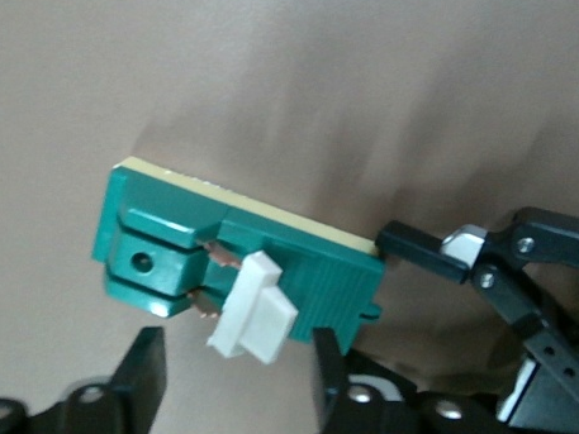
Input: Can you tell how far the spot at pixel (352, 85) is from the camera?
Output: 20 cm or so.
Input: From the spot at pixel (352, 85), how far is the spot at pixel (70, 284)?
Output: My estimate is 17 cm.
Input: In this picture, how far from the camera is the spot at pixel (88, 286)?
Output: 24 cm, roughly.
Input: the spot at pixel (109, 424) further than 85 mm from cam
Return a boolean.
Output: true
